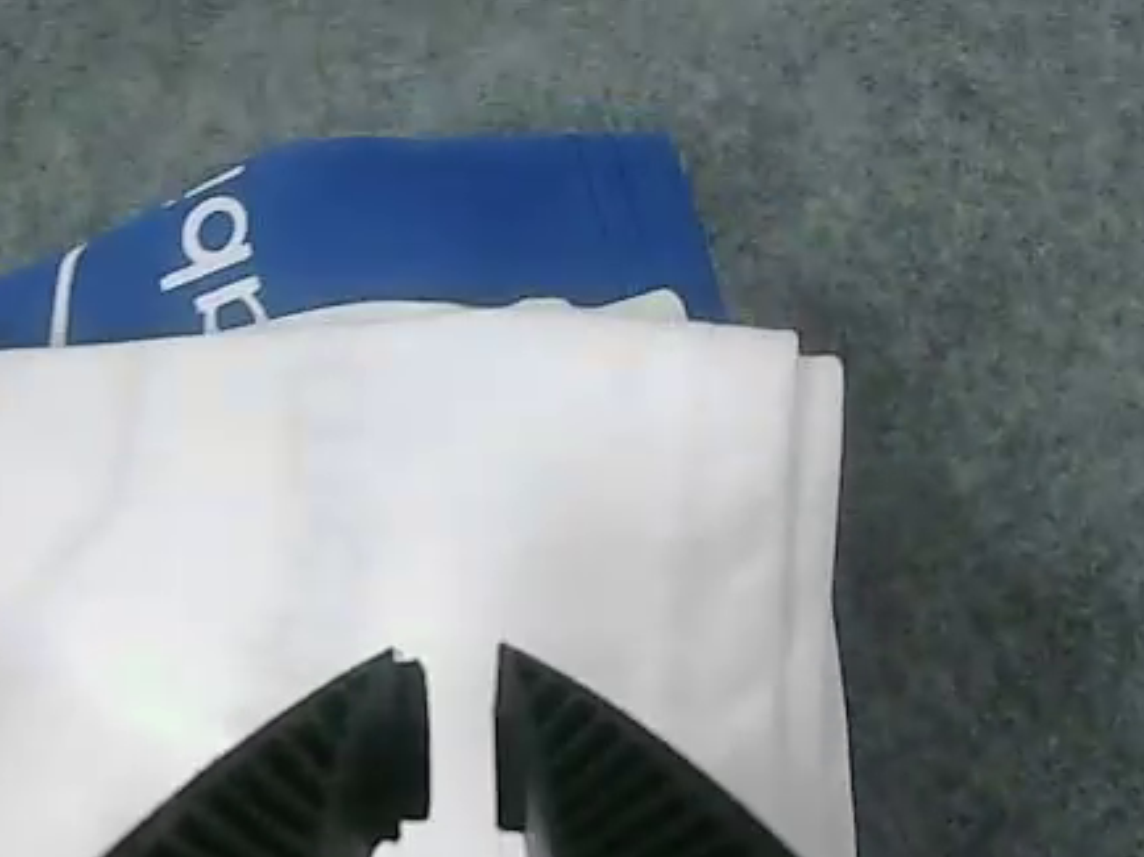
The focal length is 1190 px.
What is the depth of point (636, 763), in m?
0.11
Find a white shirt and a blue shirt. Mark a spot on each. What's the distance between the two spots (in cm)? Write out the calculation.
White shirt: pixel (204, 512), depth ≈ 19.0 cm
Blue shirt: pixel (386, 222), depth ≈ 20.2 cm
Gap in the image plane ≈ 5.6 cm
Depth gap = 20.2 − 19.0 = 1.2 cm
Total distance = √(gap in the image plane² + depth gap²) = √(5.6² + 1.2²) = 5.7 cm
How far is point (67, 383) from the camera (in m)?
0.20
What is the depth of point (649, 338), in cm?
18.5
